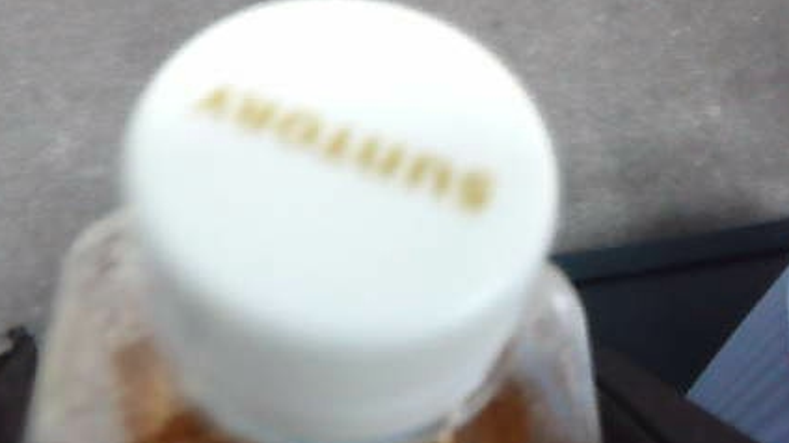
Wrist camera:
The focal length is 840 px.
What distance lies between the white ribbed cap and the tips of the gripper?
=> Around 69 millimeters.
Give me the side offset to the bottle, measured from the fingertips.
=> 1 millimeter right.
